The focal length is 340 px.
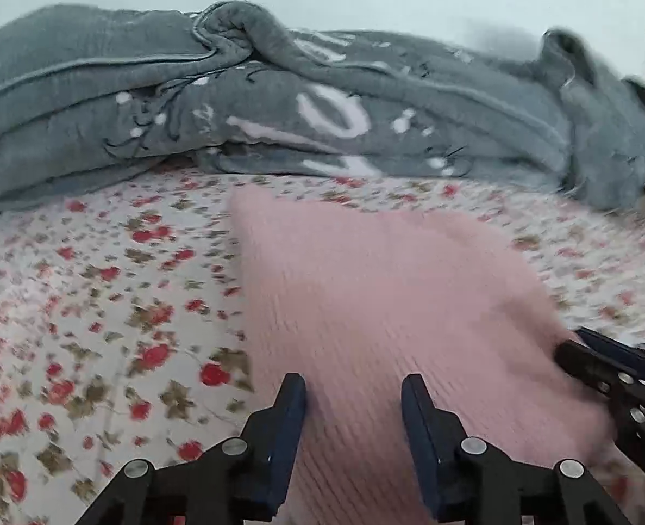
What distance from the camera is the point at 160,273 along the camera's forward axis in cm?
25.3

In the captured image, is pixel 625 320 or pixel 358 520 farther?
pixel 625 320

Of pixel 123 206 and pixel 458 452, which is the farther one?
pixel 123 206

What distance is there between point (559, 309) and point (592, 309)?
0.04m

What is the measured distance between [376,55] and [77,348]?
0.53m

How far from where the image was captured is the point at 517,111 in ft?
1.35

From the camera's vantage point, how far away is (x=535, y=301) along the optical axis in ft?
0.52

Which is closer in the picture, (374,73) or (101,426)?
(101,426)

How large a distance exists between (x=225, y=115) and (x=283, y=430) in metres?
0.36

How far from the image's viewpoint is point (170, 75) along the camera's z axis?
340 mm

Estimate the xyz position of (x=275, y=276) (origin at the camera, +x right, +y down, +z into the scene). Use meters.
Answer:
(-0.024, 0.007, 0.172)

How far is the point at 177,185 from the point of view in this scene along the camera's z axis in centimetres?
38.3

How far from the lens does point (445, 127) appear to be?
16.48 inches

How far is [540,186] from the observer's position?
0.48 metres

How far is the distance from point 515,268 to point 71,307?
1.058 feet

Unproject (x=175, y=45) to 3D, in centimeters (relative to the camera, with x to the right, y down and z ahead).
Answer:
(-20.2, -29.5, 34.9)

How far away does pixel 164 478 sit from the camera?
6.3cm

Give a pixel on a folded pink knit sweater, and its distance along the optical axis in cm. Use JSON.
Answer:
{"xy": [375, 312], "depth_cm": 15.1}
